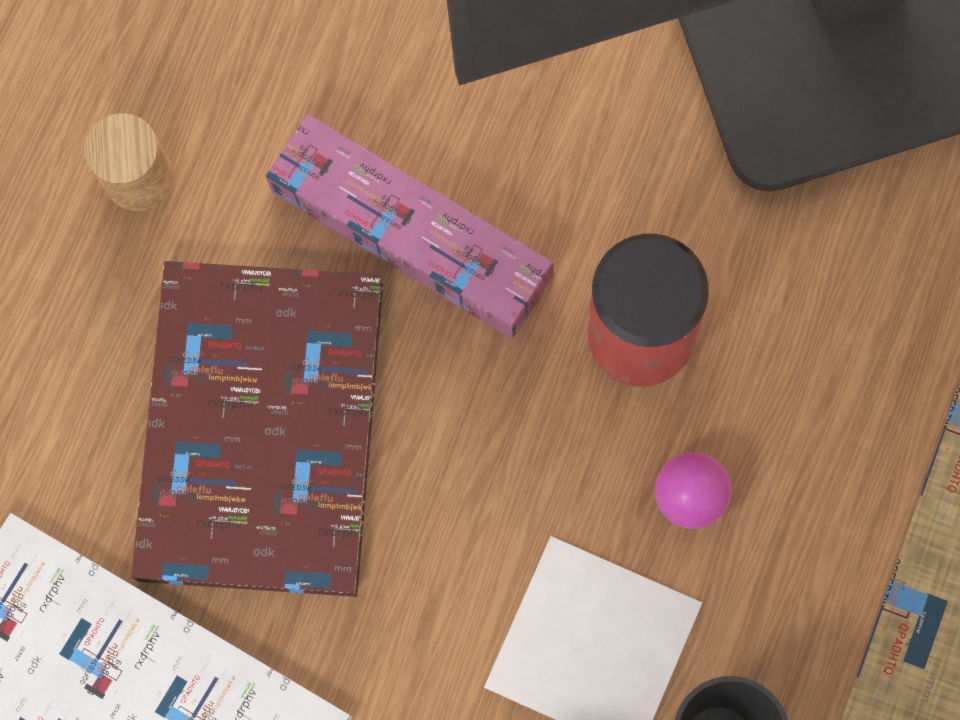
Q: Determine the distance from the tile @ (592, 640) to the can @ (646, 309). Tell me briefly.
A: It's about 0.21 m.
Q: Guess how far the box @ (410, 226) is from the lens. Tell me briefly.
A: Maybe 1.32 m.
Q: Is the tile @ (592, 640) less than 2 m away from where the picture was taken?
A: Yes
